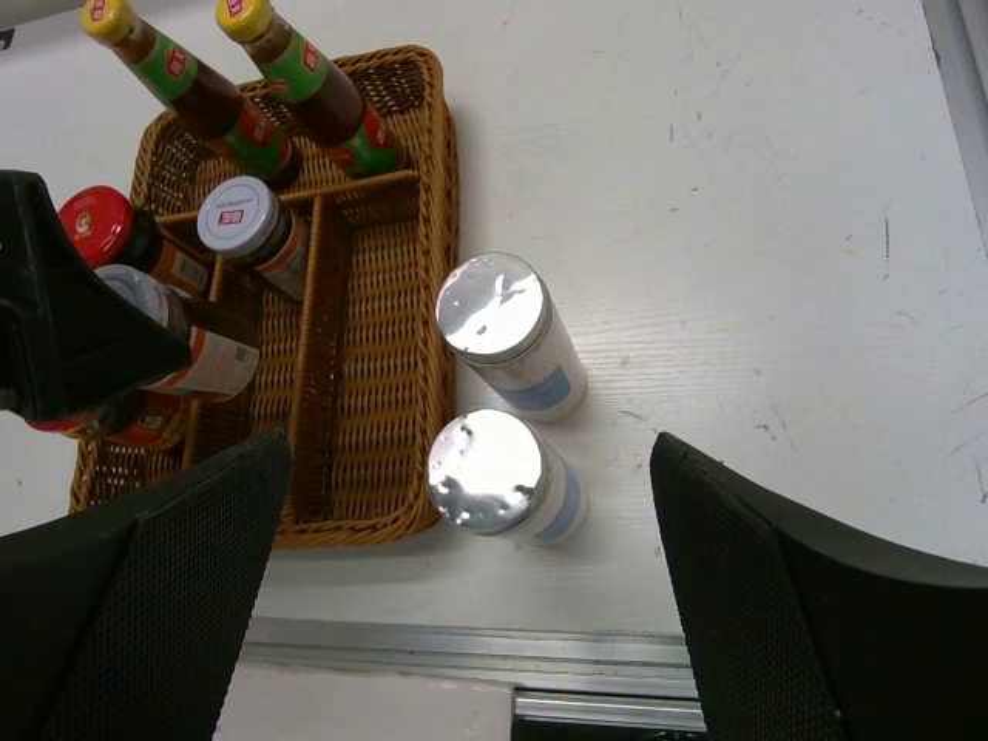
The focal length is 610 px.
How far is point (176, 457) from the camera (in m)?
0.493
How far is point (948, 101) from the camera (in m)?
0.422
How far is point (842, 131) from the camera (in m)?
0.436
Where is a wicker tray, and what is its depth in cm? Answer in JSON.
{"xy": [355, 371], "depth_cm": 48.0}
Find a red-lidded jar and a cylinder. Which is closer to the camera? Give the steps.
Red-lidded jar: at (111, 232), depth: about 40.5 cm
Cylinder: at (499, 320), depth: about 30.0 cm
Depths: 30.0 < 40.5
Answer: cylinder
